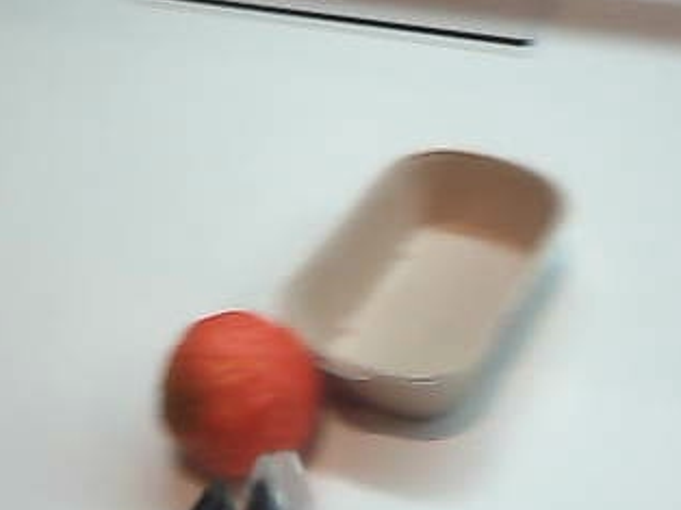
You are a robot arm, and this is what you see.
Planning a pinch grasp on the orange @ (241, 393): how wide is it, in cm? 7.4 cm
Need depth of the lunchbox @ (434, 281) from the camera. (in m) 0.579 m
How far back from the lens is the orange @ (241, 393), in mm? 440 mm
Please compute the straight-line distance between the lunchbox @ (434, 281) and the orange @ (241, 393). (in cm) 17.3 cm
